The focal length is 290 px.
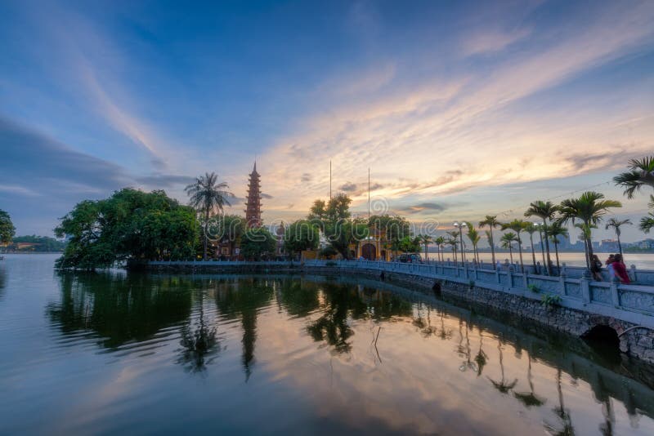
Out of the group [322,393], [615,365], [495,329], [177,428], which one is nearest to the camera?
[177,428]

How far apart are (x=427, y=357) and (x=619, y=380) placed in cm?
421

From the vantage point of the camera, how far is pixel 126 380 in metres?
6.53

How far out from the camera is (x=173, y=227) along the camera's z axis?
134ft

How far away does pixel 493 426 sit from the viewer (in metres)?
4.86

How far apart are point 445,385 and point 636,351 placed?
582 cm

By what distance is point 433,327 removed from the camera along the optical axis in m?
12.1

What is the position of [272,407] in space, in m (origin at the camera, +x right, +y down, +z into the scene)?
(-1.03, 3.57, 5.47)

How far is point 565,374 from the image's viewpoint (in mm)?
7094

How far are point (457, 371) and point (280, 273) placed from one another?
3888 centimetres

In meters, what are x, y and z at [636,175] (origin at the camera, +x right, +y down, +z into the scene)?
(10.75, -1.46, 10.07)

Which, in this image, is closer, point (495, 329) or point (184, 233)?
point (495, 329)

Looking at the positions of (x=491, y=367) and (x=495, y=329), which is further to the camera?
(x=495, y=329)

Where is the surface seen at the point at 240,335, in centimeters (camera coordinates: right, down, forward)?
(-307, 421, 1032)

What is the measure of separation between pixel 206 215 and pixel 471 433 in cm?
4870

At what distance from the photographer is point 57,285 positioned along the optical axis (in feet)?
78.8

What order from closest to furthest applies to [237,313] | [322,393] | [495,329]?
1. [322,393]
2. [495,329]
3. [237,313]

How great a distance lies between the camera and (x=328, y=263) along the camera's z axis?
45.3 meters

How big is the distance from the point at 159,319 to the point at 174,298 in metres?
6.84

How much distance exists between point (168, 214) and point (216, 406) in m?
42.4

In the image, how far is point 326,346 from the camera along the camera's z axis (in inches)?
363

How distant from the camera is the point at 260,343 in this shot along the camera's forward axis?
31.1 feet

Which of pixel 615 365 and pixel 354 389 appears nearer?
pixel 354 389
